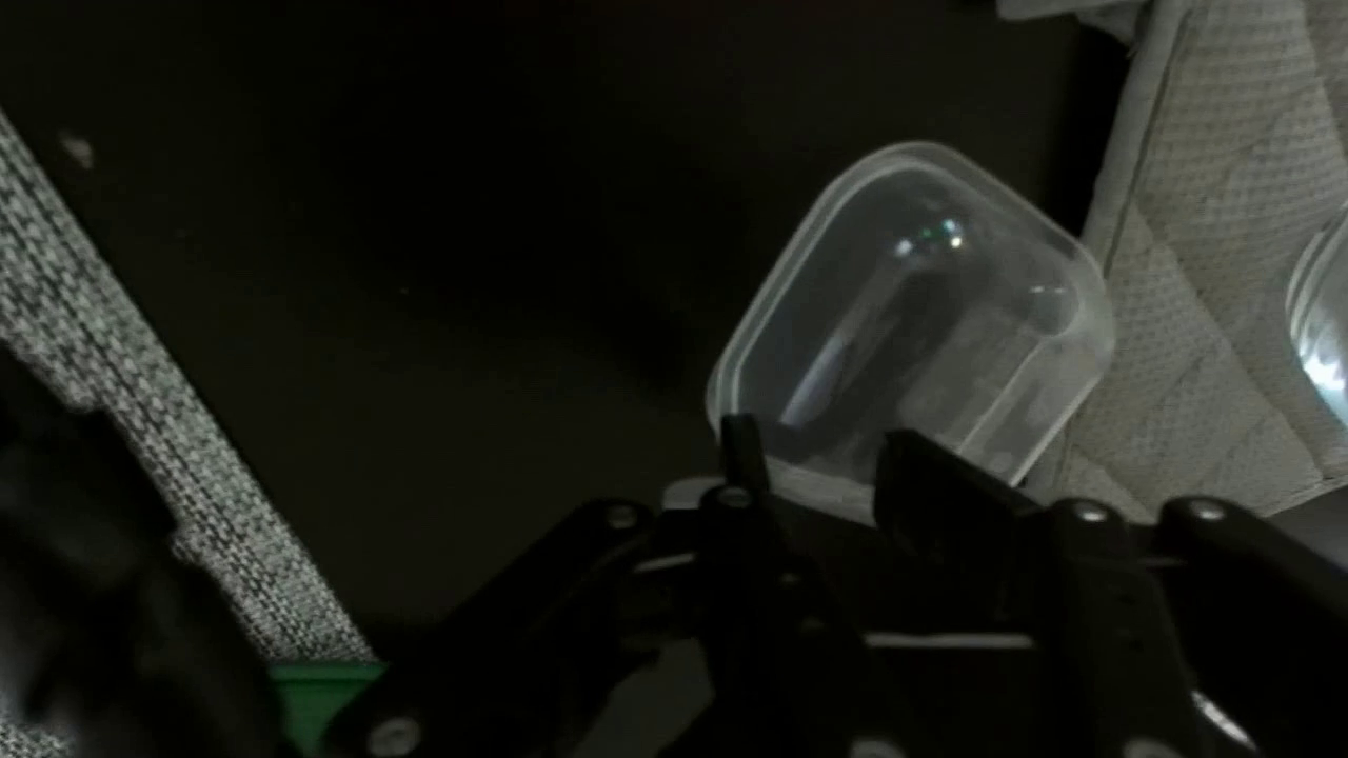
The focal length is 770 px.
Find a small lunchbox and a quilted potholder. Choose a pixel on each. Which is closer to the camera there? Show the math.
Small lunchbox: pixel (907, 321), depth ≈ 18.2 cm
Quilted potholder: pixel (1185, 348), depth ≈ 22.8 cm
Comparison: 18.2 < 22.8
Closer to the camera: small lunchbox
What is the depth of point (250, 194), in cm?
13.1
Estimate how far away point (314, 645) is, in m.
0.181
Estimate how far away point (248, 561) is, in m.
0.163
